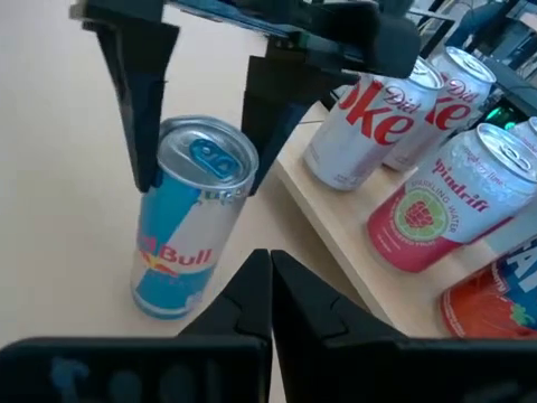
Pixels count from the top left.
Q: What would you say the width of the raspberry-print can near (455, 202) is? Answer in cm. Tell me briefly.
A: The span of the raspberry-print can near (455, 202) from edge to edge is 6.8cm.
